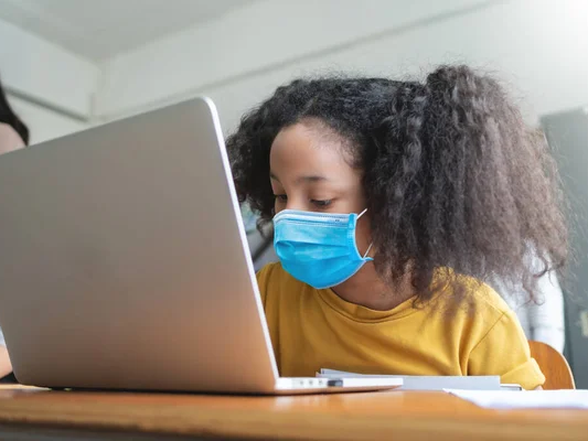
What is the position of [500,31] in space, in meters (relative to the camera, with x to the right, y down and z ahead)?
(0.82, -0.75, 2.33)

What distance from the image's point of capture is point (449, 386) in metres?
0.71

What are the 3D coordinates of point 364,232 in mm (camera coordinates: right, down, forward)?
(123, 20, 1020)

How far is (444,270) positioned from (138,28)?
2806 mm

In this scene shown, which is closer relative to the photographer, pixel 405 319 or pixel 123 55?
pixel 405 319

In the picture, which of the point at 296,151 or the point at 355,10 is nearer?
the point at 296,151

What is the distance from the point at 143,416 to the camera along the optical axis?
1.29ft

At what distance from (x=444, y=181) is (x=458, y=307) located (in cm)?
20

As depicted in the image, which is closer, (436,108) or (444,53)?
(436,108)

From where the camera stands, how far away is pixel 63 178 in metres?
0.60

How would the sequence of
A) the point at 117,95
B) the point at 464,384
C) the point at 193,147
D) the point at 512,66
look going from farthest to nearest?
the point at 117,95 → the point at 512,66 → the point at 464,384 → the point at 193,147

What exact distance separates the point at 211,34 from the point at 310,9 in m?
0.64

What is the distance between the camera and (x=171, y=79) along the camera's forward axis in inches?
129

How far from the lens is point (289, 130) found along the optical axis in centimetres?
103

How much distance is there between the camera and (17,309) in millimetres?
677

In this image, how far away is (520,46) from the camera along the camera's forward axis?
2293 mm

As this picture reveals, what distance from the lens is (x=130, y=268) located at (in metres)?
0.57

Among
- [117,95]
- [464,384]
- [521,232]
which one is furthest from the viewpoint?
[117,95]

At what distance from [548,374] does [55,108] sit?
10.1ft

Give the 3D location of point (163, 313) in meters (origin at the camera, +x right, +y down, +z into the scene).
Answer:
(-0.13, 0.09, 0.57)

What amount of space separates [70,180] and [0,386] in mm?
408

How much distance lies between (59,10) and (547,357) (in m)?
2.97

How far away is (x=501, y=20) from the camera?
7.68 feet
